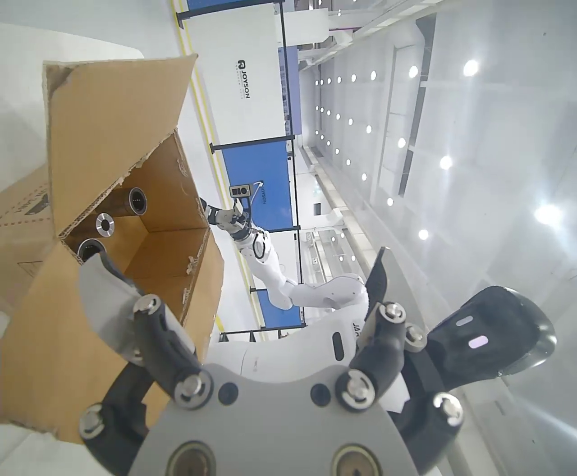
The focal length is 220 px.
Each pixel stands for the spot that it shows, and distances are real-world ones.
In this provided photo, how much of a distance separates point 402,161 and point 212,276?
6.726 meters

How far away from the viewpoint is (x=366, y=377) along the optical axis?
0.191 feet

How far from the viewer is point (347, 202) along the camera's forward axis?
310.36 inches

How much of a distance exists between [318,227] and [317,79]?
5.170 metres

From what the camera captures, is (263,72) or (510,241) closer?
(263,72)

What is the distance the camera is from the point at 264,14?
6.670 ft

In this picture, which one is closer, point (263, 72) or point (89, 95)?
point (89, 95)

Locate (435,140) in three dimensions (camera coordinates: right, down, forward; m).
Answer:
(3.668, -2.338, 4.779)

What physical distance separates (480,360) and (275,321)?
14.048ft

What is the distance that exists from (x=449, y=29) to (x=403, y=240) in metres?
4.843

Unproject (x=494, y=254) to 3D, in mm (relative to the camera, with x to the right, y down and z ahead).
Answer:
(4355, 255, 4043)

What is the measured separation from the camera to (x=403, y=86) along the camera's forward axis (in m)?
5.238

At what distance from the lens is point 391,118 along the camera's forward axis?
19.149 feet

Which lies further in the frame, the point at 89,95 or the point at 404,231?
the point at 404,231

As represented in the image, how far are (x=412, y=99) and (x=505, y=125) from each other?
226.7 centimetres

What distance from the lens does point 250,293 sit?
4301 mm

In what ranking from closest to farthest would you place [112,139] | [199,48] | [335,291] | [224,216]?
[112,139]
[224,216]
[335,291]
[199,48]

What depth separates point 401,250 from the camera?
6253mm

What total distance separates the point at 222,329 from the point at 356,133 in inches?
291.66

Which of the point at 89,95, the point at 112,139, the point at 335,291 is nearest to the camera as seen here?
the point at 89,95

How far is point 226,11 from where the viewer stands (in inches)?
79.55

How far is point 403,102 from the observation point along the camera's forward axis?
5.342 m

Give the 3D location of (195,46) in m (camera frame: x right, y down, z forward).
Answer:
(-0.869, -2.116, 2.210)
